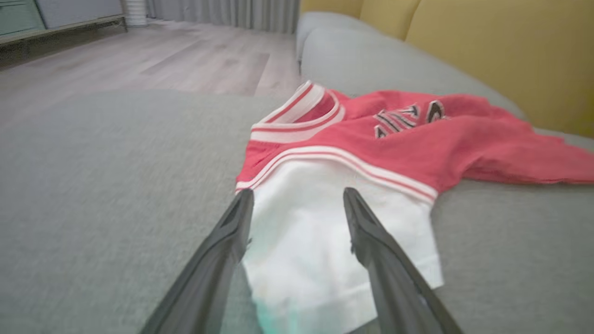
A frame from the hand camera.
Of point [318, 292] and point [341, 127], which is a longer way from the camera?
point [341, 127]
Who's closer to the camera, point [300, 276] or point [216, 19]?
point [300, 276]
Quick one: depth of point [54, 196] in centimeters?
15.2
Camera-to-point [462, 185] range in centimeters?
20.1
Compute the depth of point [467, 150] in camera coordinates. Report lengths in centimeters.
20.7
